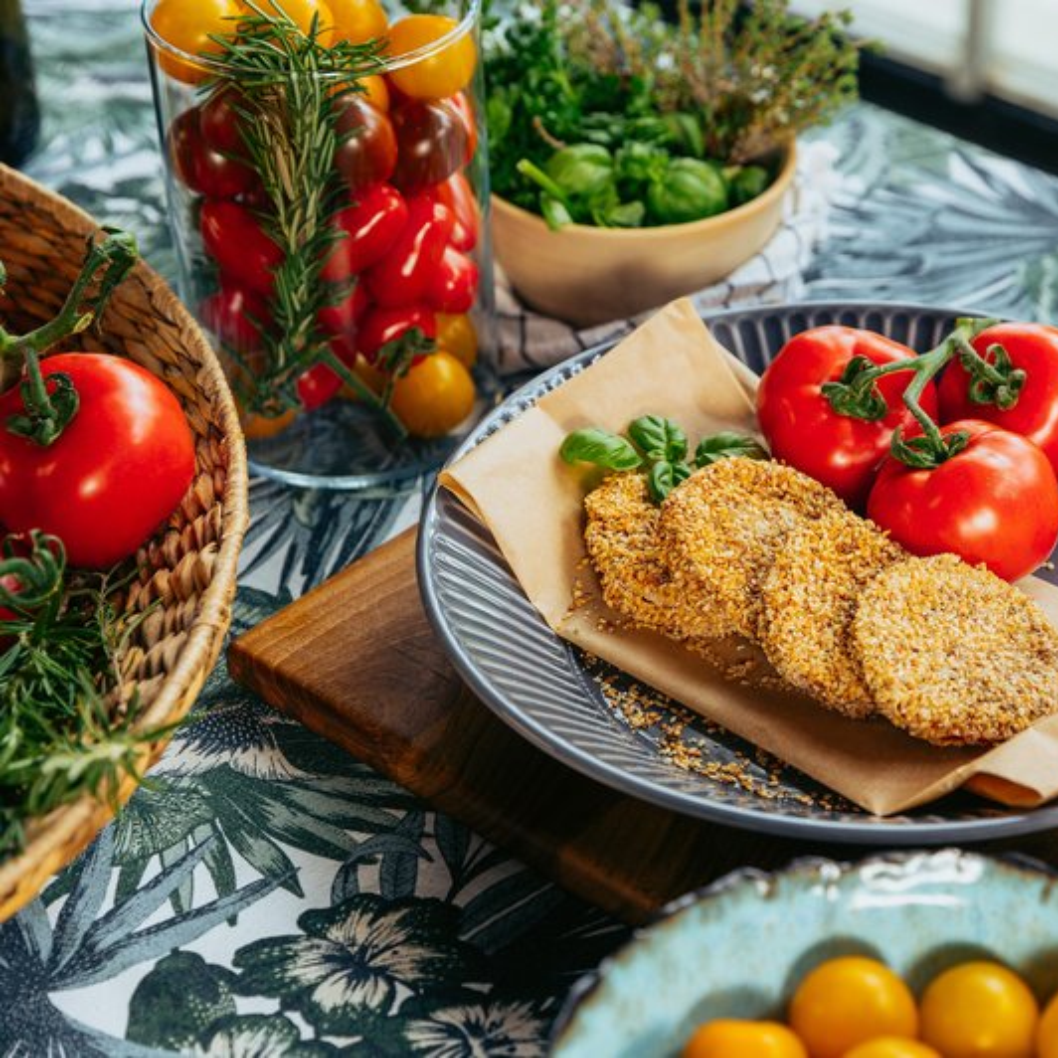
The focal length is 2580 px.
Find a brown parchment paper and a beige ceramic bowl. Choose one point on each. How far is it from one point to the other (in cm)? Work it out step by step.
Brown parchment paper: pixel (776, 712), depth ≈ 83.1 cm
Beige ceramic bowl: pixel (627, 255), depth ≈ 102.2 cm
Difference in the image plane ≈ 17.8 cm
Depth difference = 102.2 − 83.1 = 19.1 cm
Straight-line distance = √(difference in the image plane² + depth difference²) = √(17.8² + 19.1²) = 26.1 cm
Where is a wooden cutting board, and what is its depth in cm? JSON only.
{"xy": [593, 826], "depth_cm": 81.3}
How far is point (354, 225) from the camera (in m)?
0.925
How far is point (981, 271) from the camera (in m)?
1.142
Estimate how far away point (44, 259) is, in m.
0.901
